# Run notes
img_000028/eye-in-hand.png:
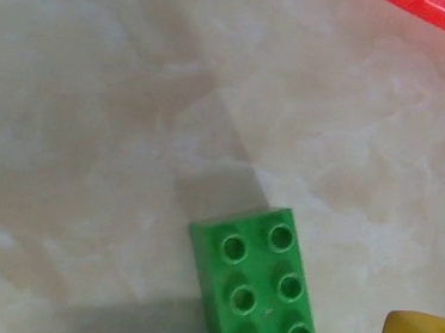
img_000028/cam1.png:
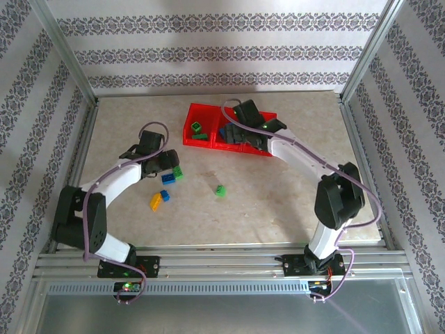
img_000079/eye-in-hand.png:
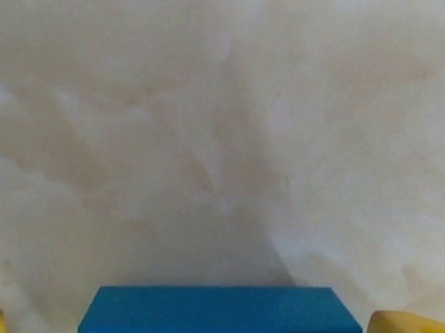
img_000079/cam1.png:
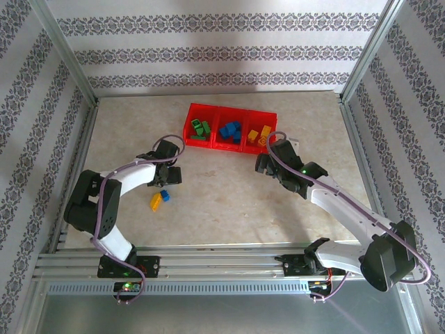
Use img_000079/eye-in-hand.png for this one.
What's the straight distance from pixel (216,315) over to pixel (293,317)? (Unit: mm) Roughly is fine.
14mm.
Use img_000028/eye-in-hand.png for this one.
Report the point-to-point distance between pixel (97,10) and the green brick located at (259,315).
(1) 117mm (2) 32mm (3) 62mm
(1) 117mm
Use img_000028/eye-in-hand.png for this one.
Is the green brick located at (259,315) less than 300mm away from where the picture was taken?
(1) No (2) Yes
(2) Yes
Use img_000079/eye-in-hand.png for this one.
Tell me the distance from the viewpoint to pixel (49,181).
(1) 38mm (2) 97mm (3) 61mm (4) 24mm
(2) 97mm
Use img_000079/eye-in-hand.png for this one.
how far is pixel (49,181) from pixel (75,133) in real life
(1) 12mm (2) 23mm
(1) 12mm
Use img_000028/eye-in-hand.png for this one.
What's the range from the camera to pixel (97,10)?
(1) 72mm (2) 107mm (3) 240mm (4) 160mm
(4) 160mm
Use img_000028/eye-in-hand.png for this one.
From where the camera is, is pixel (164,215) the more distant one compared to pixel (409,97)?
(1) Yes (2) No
(2) No
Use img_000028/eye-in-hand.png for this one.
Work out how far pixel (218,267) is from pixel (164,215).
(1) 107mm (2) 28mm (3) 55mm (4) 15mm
(2) 28mm
